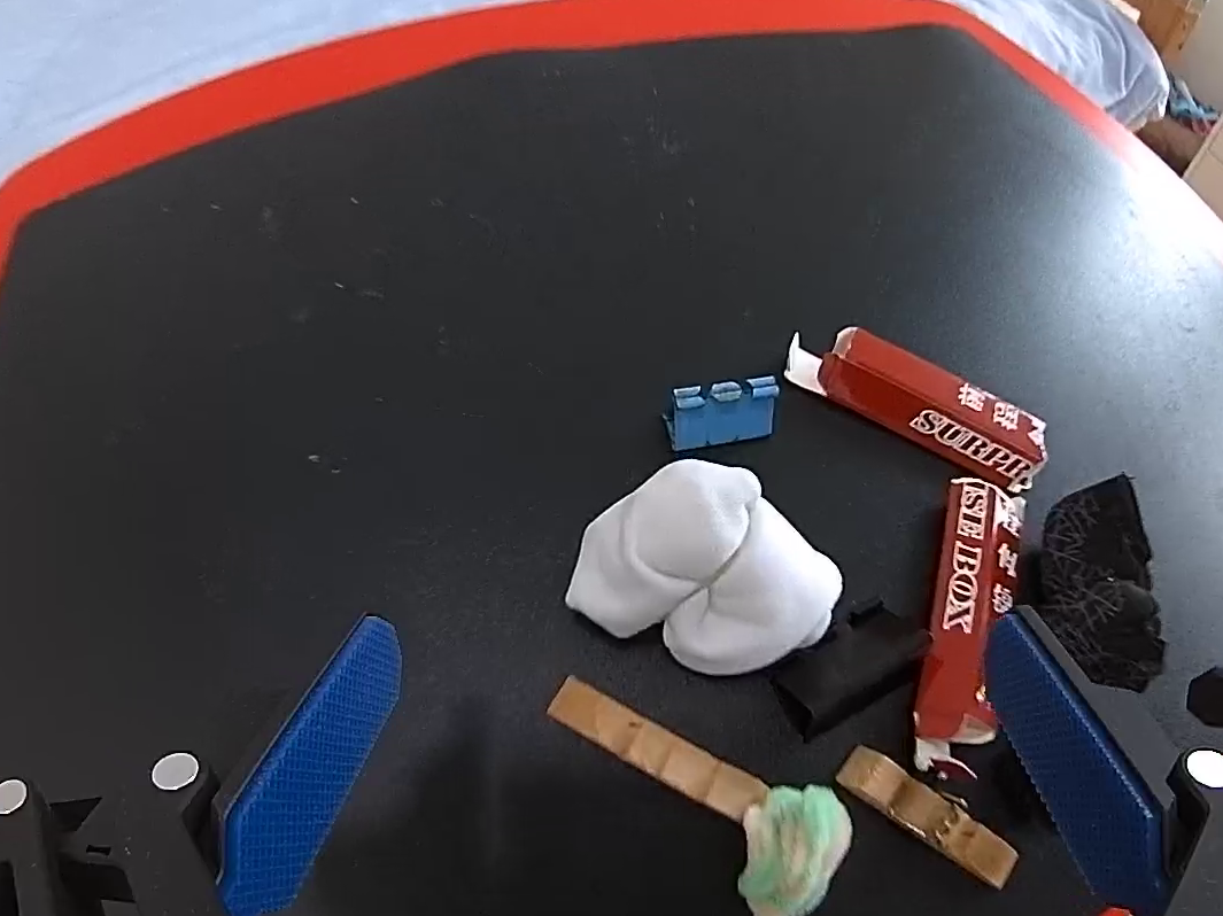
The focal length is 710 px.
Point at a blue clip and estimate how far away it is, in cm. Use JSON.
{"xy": [725, 411], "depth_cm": 20.8}
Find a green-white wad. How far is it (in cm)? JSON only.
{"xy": [794, 847], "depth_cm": 13.9}
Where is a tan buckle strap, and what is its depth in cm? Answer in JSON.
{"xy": [931, 813], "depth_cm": 15.5}
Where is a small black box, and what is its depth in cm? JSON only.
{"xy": [851, 669], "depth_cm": 17.0}
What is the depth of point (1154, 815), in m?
0.054
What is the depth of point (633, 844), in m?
0.150
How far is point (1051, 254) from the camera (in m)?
0.303
